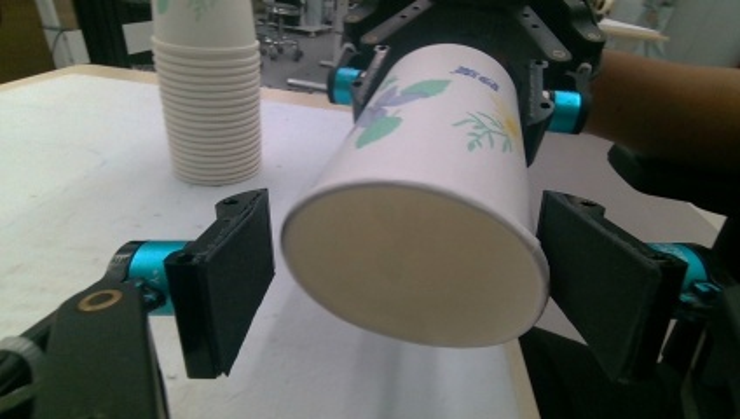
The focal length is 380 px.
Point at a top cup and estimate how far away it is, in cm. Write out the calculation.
Pixel: (199, 23)
Endpoints: (154, 24), (253, 24)
Size in the image = 253 - 154 = 99 px
True size ≈ 6.3 cm
Depth = focal length · true size / size in the image = 380 · 6.3 / 99 = 24.2 cm
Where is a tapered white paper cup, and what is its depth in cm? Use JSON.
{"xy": [414, 255], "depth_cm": 9.4}
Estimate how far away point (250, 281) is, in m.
0.092
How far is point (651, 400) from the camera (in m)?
0.283
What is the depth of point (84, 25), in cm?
111.5
